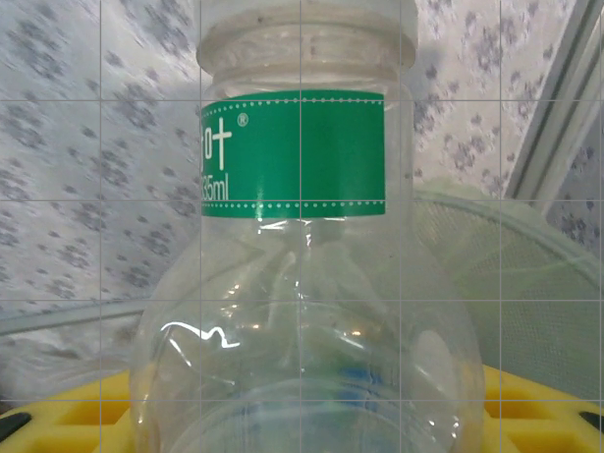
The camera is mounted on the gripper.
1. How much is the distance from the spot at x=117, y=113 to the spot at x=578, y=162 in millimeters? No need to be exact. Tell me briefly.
My estimate is 488mm.
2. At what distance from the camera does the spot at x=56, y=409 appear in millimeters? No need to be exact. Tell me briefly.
It's about 65mm away.
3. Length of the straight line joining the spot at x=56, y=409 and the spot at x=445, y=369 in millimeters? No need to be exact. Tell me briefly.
approx 72mm
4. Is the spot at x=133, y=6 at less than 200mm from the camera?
No
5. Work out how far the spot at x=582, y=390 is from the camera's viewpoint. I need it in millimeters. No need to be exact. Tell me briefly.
219mm from the camera.
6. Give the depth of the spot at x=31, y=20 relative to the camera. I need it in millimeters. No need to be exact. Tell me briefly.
That's 305mm.
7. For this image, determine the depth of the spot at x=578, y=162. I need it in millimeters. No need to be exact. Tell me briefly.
The camera is 420mm from the spot at x=578, y=162.
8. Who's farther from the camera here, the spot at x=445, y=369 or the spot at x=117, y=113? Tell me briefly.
The spot at x=117, y=113, by depth.
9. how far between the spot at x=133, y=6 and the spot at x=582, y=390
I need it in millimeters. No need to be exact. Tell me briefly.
~412mm
